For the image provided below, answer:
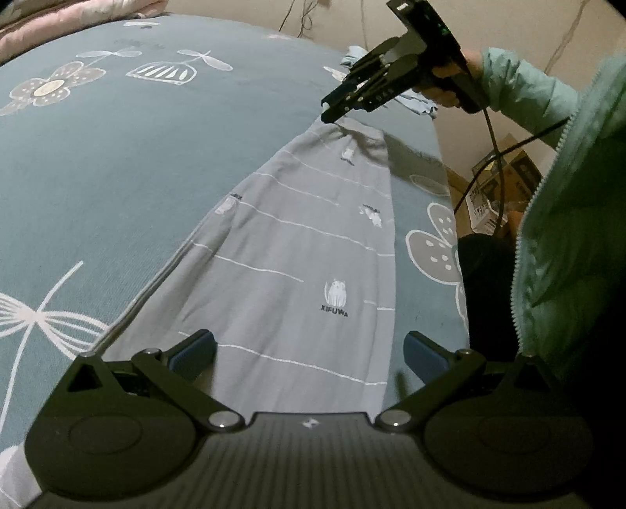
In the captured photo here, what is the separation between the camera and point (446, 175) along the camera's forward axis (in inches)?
15.99

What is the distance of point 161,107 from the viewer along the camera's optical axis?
257 millimetres

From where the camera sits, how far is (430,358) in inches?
4.38

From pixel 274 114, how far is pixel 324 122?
6.7 centimetres

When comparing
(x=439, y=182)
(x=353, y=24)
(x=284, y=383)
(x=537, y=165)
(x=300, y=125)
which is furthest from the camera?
(x=537, y=165)

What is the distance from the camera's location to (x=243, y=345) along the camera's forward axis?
5.91 inches

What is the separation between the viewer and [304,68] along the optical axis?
1.583 feet

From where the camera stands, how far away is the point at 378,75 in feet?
0.896

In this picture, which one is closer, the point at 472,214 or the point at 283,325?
the point at 283,325

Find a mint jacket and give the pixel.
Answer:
(567, 204)

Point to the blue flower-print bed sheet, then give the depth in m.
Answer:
(137, 176), 0.191 m

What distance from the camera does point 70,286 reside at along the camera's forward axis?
0.418 ft

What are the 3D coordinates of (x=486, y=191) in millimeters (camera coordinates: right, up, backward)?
(873, 360, -1221)

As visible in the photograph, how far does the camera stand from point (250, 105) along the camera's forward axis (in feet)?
1.034

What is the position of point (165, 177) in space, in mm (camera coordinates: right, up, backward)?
(-112, 68, -202)

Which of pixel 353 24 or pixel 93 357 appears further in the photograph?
pixel 353 24

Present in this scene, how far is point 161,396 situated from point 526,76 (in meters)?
0.451

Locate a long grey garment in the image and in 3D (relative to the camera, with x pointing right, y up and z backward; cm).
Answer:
(297,243), at (-0.8, 1.5, -20.8)

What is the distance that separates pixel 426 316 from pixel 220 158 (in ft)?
0.711

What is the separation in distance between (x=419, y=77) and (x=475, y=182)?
1.395m
